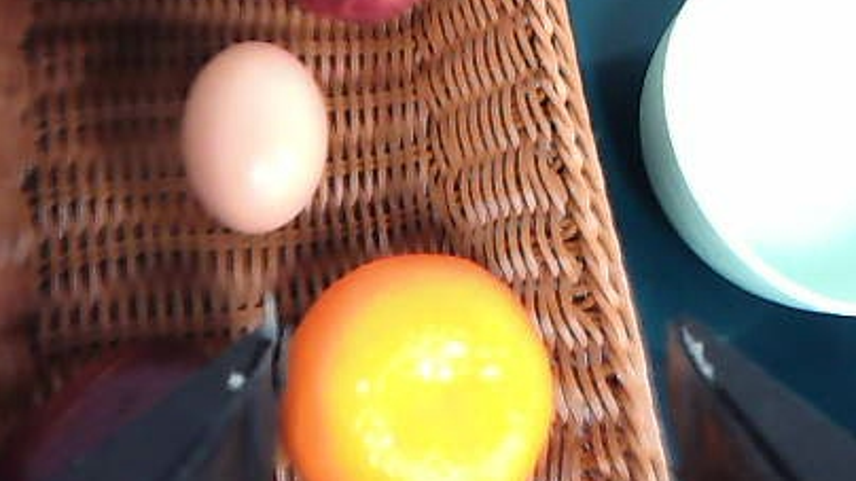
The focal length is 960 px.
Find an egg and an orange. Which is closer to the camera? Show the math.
Egg: pixel (253, 130), depth ≈ 28.3 cm
Orange: pixel (418, 397), depth ≈ 25.5 cm
Comparison: 25.5 < 28.3
Answer: orange
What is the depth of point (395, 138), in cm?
34.0
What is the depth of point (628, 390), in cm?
28.5
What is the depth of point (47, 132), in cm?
29.8
